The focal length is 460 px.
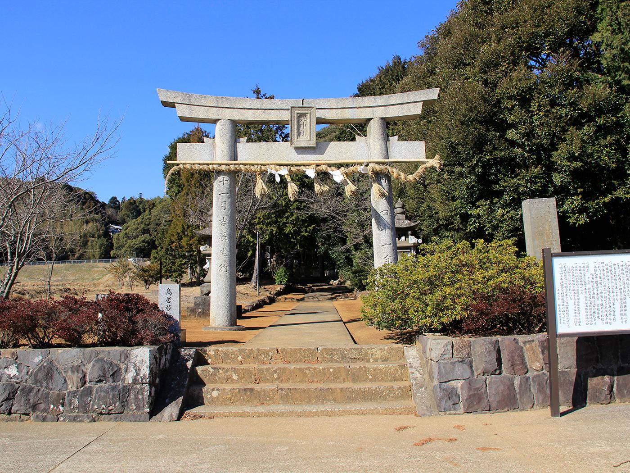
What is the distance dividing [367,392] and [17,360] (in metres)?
4.07

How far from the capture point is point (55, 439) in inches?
180

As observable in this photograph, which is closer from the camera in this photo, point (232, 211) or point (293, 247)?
point (232, 211)

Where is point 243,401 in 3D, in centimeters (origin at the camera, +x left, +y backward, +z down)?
(86, -558, 198)

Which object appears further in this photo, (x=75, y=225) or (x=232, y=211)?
(x=75, y=225)

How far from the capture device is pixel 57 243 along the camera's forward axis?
54.0ft

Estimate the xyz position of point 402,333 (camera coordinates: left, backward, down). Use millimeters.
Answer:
(-1345, -7125, 1490)

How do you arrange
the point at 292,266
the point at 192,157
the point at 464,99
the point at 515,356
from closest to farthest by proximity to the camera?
the point at 515,356 < the point at 192,157 < the point at 464,99 < the point at 292,266

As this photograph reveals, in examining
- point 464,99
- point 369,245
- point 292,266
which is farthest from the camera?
point 292,266

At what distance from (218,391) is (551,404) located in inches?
147

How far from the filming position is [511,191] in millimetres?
13141

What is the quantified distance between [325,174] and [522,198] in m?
14.8

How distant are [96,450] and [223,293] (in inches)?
197

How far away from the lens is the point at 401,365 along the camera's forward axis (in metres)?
5.91

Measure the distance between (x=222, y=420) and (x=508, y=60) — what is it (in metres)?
13.0

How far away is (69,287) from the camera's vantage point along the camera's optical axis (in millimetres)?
27969

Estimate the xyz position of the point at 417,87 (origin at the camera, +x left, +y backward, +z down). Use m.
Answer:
(-4.44, -20.12, -6.45)

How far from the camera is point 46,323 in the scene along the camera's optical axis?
5699 millimetres

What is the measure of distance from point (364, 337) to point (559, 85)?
9.33 meters

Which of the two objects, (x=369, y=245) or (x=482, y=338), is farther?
(x=369, y=245)

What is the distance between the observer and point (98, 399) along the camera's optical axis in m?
5.19

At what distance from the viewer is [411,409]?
5.29 meters

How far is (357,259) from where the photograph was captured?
2116 centimetres
